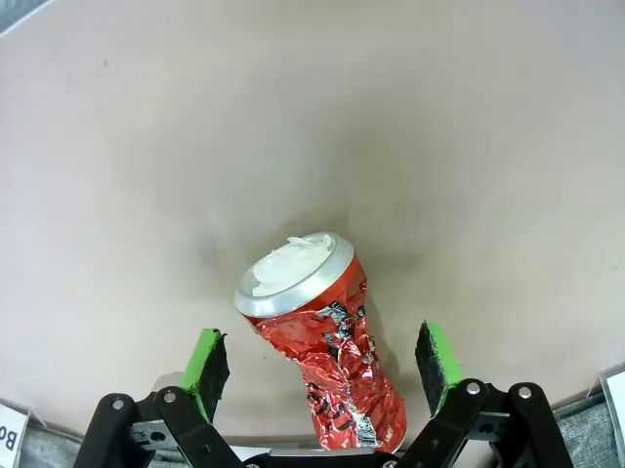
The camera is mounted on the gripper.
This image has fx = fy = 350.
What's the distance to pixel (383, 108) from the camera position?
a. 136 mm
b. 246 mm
a
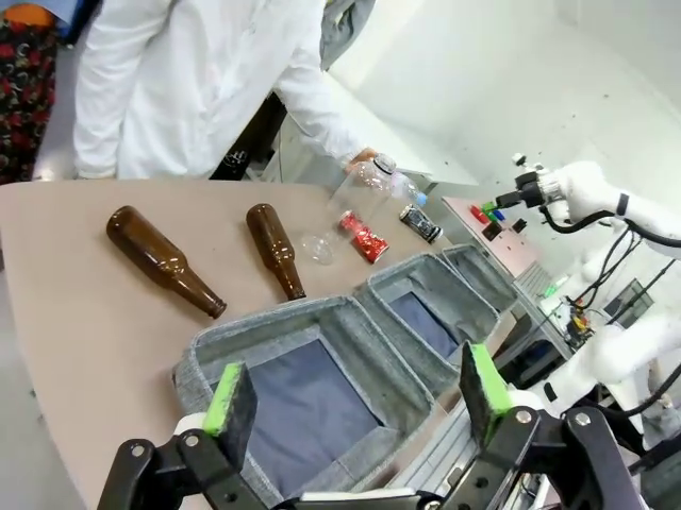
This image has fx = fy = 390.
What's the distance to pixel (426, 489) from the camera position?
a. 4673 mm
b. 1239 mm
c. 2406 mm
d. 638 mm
d
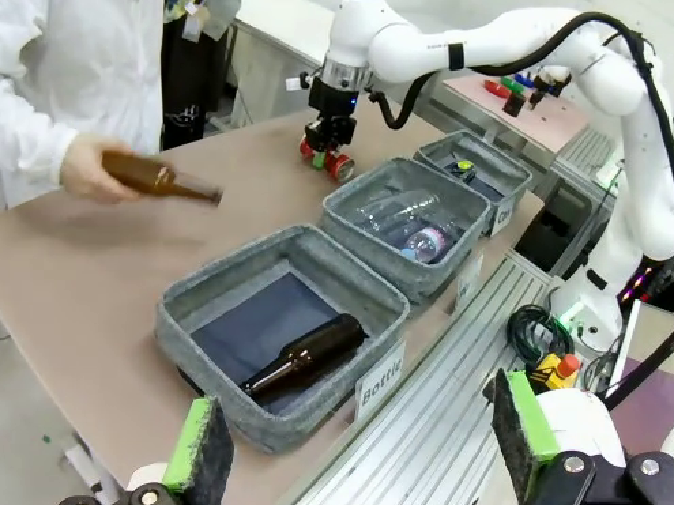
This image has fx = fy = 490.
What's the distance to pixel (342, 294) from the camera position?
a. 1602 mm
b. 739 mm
b
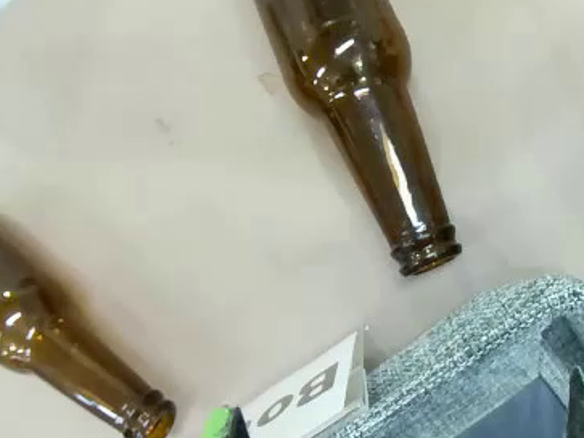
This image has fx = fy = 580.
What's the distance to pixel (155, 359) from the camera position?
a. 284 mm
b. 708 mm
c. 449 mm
a
